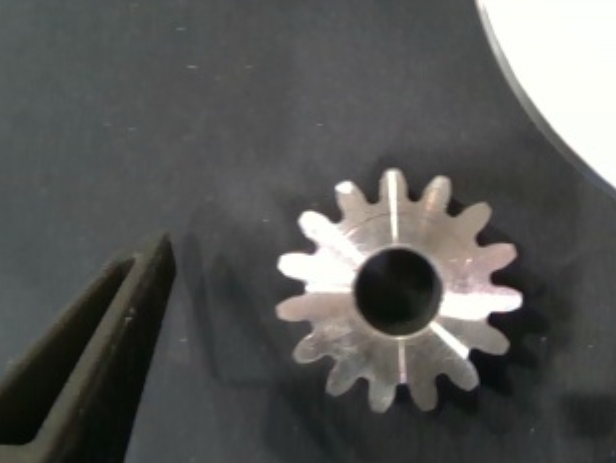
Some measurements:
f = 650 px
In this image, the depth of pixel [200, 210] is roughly 5.4 in.
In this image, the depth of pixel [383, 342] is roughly 4.6 in.
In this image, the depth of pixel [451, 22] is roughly 5.2 in.
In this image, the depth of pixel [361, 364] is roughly 4.6 in.
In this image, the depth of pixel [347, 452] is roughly 5.4 in.
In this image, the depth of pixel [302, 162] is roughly 5.3 in.
